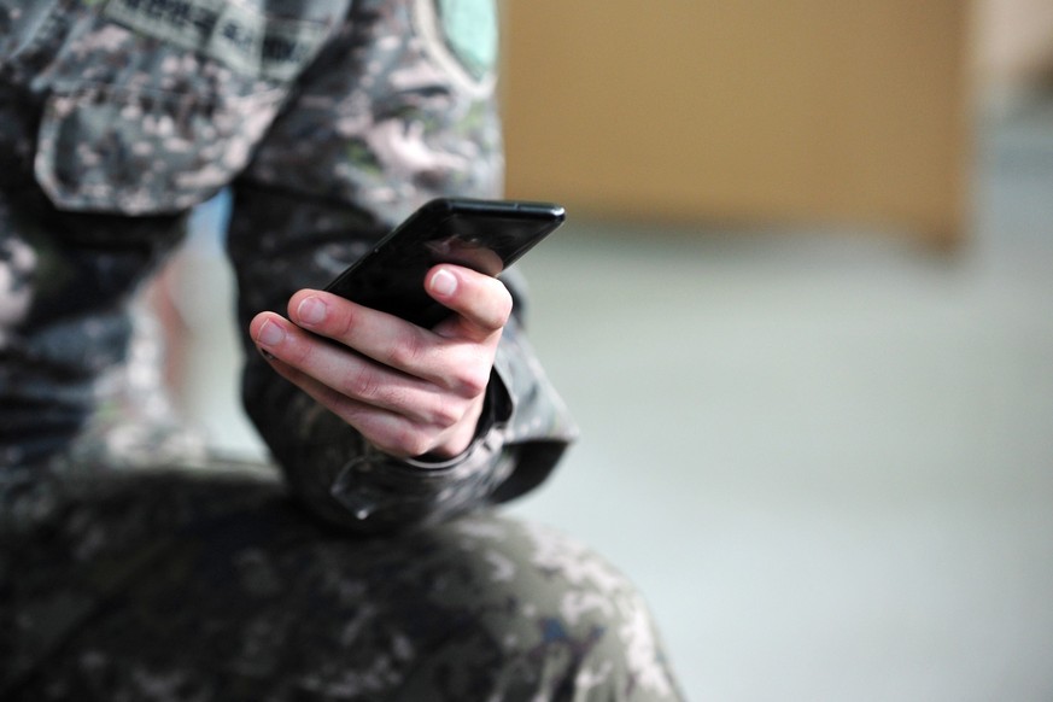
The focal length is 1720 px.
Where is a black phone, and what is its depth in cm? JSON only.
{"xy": [444, 244], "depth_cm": 73.1}
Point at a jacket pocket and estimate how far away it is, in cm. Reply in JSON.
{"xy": [145, 145], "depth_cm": 94.3}
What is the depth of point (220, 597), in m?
0.899
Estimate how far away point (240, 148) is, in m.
0.962
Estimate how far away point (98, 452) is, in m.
1.028
